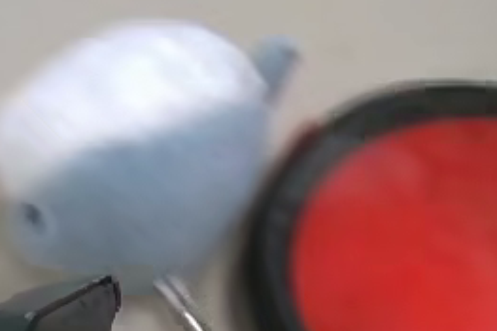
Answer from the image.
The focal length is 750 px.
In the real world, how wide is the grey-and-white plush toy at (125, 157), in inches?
From the image, the width of the grey-and-white plush toy at (125, 157) is estimated at 2.7 inches.
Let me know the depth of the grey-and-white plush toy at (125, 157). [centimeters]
The grey-and-white plush toy at (125, 157) is at a depth of 19.1 centimeters.
